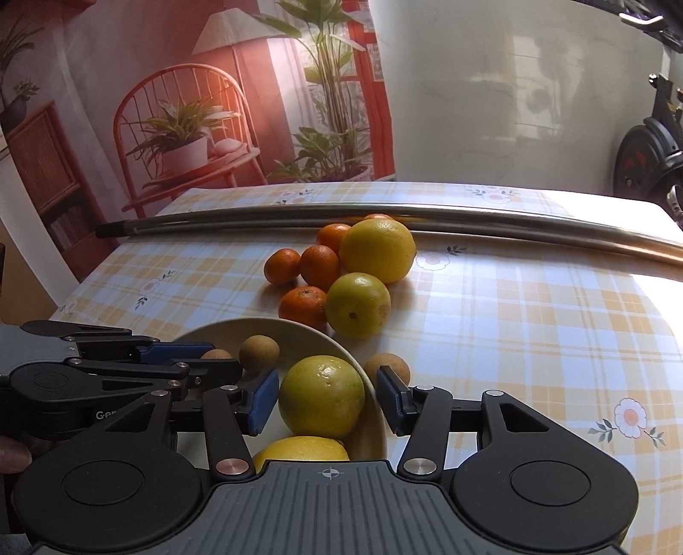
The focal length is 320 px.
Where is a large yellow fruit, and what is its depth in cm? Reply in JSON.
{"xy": [380, 249], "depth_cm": 23.8}
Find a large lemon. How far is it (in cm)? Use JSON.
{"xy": [321, 399], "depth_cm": 13.3}
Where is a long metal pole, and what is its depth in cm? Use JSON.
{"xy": [544, 228], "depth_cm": 25.2}
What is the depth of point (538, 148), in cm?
102.2
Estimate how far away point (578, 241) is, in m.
0.24
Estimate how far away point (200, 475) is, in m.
0.05
